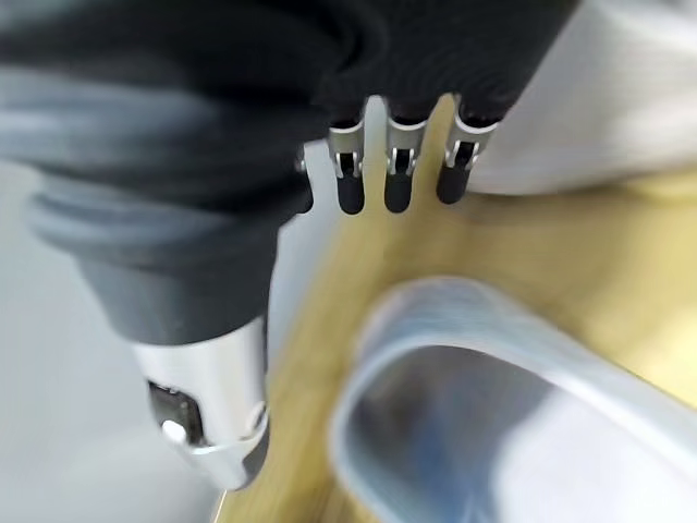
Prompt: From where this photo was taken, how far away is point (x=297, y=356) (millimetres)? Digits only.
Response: 201

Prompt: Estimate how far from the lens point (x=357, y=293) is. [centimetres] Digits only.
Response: 20.7

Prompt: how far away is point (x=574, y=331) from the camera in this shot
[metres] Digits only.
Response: 0.159

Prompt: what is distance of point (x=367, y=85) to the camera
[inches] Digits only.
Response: 2.5

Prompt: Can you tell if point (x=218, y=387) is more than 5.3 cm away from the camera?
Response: yep

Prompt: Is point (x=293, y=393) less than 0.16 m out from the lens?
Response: nope

